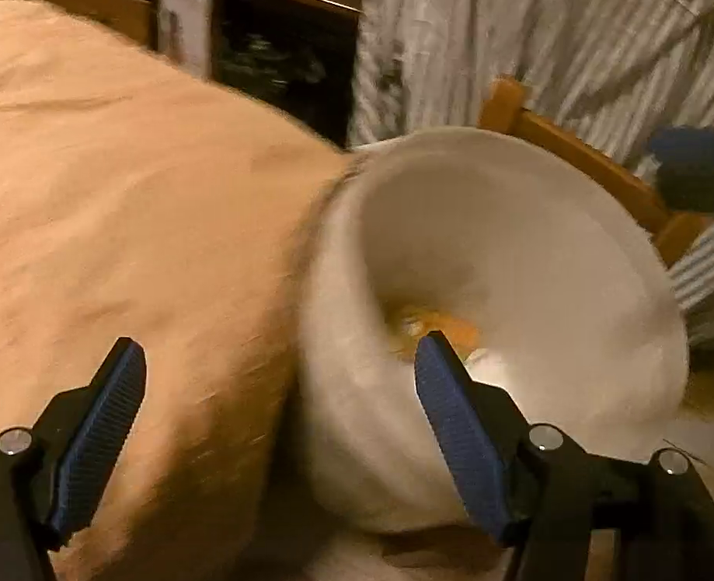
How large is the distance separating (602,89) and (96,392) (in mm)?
779

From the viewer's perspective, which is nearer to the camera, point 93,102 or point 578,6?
point 93,102

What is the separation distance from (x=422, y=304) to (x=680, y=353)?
251 mm

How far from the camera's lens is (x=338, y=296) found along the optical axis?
0.730 ft

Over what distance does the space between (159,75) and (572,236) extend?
13.80 inches

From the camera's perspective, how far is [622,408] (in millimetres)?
284

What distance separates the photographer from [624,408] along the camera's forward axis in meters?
0.283

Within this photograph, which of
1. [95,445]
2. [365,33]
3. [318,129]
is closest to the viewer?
[95,445]

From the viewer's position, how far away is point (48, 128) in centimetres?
25.9

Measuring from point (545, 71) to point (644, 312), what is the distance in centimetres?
49.0

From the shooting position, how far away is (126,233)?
234mm

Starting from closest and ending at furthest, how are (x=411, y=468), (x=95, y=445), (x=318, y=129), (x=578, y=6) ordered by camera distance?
(x=95, y=445) → (x=411, y=468) → (x=578, y=6) → (x=318, y=129)

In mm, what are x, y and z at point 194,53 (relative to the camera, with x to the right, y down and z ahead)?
(-384, -572, 997)

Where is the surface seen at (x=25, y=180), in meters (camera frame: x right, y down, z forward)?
(-0.200, -0.062, 0.231)

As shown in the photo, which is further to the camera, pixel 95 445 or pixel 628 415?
pixel 628 415

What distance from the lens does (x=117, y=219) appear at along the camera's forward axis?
0.777 feet

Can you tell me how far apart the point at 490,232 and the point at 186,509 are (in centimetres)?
30.3

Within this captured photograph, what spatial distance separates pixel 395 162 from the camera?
0.296m

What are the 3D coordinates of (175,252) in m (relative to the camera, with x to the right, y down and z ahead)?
(-0.096, -0.019, 0.238)

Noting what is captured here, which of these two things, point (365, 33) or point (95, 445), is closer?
point (95, 445)

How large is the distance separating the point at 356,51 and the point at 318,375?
2.263ft

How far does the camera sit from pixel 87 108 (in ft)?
0.909

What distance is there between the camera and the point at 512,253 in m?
0.387
